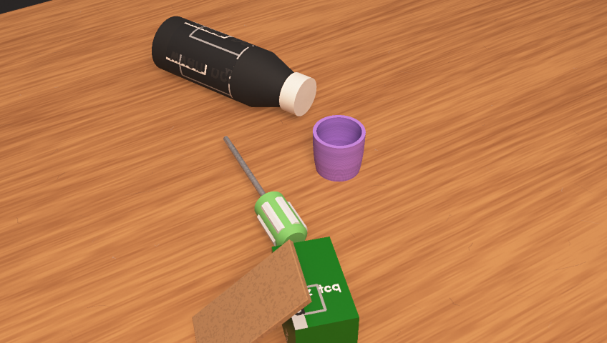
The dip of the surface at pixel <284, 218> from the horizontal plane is 8 degrees.
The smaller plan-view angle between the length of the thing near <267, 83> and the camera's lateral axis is 34 degrees.
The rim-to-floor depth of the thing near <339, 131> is 3.0 centimeters.
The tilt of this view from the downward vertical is 48 degrees.
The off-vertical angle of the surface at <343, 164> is 3 degrees.
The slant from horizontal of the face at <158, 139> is 0 degrees.
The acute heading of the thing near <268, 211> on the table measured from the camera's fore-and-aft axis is 26 degrees.
